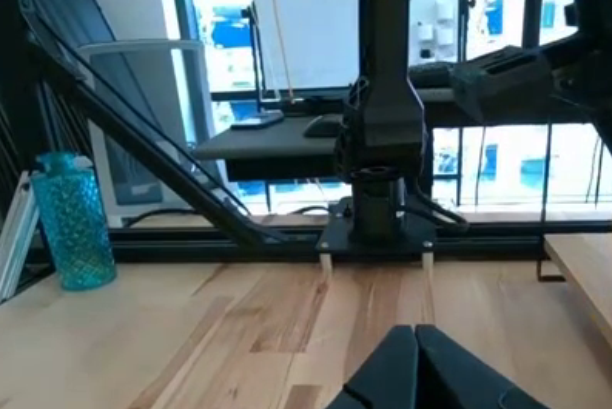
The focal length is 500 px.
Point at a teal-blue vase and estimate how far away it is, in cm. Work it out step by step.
Pixel: (68, 192)
Edges: (57, 153), (90, 287)
Size in the image = √((90 − 57)² + (287 − 153)²) = 138 px
Actual size ≈ 13.7 cm
Distance = focal length × actual size ÷ size in the image = 500 × 13.7 ÷ 138 = 49.6 cm
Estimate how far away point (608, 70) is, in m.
0.237
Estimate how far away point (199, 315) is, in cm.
44.5
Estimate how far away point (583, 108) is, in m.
0.248
